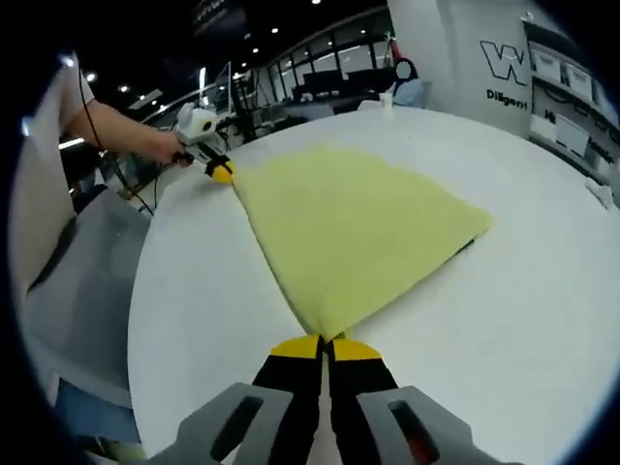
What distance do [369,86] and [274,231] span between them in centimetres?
305.3

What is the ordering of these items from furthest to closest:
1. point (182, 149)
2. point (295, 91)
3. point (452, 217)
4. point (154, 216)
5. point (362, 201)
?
point (295, 91)
point (154, 216)
point (182, 149)
point (362, 201)
point (452, 217)

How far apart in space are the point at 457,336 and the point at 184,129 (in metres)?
0.481

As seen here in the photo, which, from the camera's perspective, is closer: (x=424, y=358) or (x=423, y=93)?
(x=424, y=358)

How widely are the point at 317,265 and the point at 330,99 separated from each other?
2481 millimetres

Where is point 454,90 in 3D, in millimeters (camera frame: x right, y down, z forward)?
(1525, -1727, 1473)

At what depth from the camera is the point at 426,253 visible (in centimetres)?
15.2

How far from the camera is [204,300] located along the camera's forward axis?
0.547ft

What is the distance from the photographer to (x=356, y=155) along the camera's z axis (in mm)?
343

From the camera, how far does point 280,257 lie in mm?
187

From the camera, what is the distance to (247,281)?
0.176 m

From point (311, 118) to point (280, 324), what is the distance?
2642mm

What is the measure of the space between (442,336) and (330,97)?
8.858 feet

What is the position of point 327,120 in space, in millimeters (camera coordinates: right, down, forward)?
(27, -476, 704)

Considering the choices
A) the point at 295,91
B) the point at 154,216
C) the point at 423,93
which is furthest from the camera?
the point at 295,91

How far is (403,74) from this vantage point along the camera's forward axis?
58.58 inches

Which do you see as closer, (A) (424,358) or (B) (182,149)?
(A) (424,358)

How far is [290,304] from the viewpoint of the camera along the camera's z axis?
0.151m

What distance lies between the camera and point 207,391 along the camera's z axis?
0.101 metres

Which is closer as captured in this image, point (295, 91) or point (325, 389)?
point (325, 389)

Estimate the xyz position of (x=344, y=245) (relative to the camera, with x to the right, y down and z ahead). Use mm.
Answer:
(20, 3, 179)

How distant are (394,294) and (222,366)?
0.135 m

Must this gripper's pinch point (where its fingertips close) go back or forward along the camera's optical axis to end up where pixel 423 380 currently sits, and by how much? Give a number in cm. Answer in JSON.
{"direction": "back", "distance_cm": 3.7}

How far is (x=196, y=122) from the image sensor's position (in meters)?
0.285

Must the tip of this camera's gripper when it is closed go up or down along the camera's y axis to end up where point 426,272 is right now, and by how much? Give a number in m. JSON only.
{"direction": "up", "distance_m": 0.032}

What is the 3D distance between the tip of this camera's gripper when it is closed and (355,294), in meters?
0.025

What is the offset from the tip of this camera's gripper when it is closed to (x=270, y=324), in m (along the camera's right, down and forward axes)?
(-0.049, 0.006, 0.013)
